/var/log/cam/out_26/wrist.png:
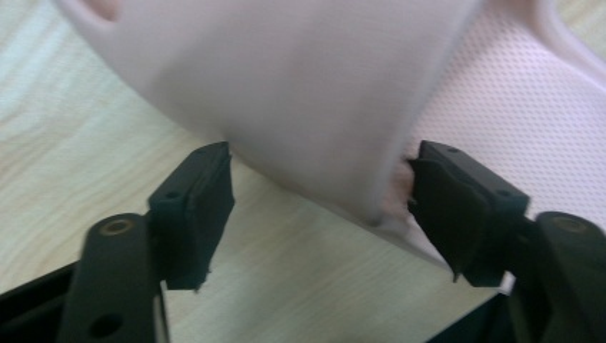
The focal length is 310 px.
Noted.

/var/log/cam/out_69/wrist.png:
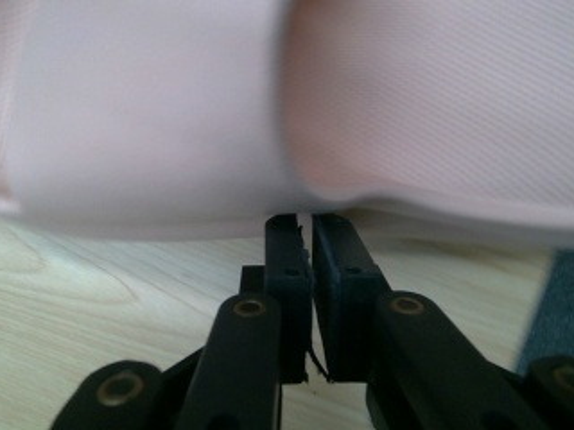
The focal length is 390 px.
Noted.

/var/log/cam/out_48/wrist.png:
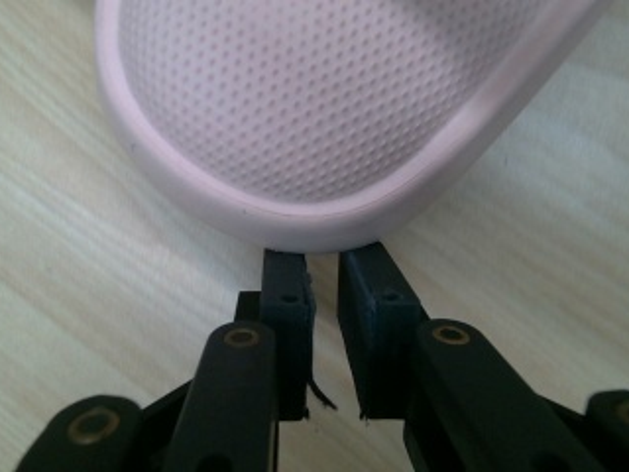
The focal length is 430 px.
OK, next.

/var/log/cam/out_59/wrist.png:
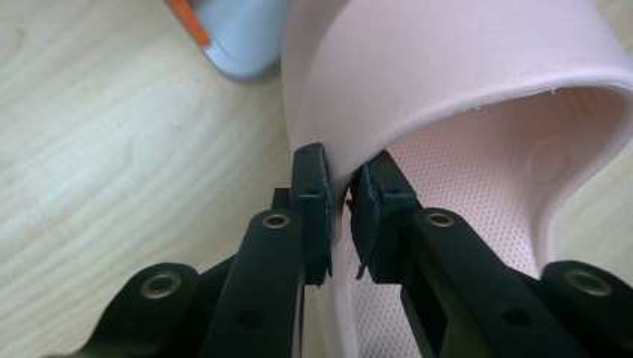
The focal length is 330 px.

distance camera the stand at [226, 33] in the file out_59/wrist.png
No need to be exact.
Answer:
Approximately 8 inches
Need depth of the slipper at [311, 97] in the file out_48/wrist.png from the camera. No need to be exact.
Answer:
Approximately 3 inches
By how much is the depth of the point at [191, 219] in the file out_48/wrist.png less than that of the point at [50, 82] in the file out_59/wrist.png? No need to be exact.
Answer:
3 inches
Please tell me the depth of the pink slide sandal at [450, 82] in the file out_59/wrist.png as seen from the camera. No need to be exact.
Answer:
Approximately 3 inches
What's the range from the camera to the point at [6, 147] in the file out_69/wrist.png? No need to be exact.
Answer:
Approximately 6 inches
